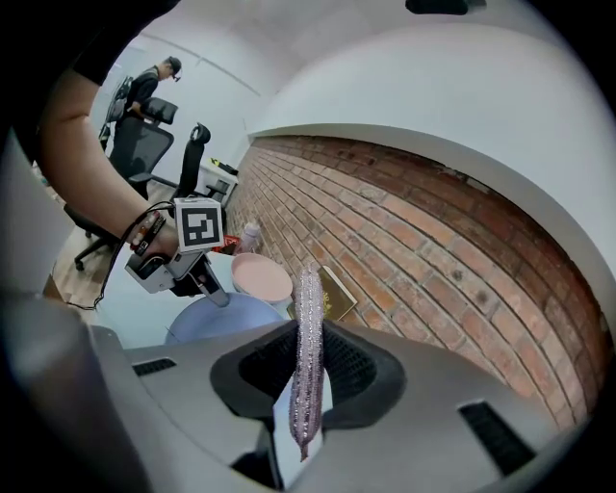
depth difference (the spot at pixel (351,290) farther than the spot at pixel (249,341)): 37.0 cm
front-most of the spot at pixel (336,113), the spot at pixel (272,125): the spot at pixel (336,113)
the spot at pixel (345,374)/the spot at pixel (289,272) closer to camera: the spot at pixel (345,374)
